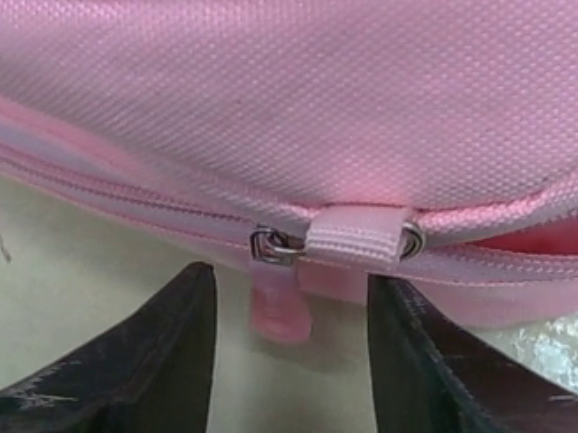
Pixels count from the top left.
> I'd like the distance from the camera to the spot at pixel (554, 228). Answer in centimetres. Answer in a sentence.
Relative to the camera, the spot at pixel (554, 228) sits at a depth of 11 cm.
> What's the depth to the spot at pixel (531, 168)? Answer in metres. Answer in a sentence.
The camera is separated from the spot at pixel (531, 168) by 0.08 m.
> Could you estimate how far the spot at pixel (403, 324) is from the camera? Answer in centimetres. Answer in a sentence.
The spot at pixel (403, 324) lies at roughly 11 cm from the camera.
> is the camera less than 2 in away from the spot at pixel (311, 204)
Nope.
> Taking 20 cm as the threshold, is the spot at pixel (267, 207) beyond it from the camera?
Nope.
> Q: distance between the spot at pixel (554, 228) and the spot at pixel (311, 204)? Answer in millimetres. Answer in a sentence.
The estimated distance from the spot at pixel (311, 204) to the spot at pixel (554, 228) is 46 mm.
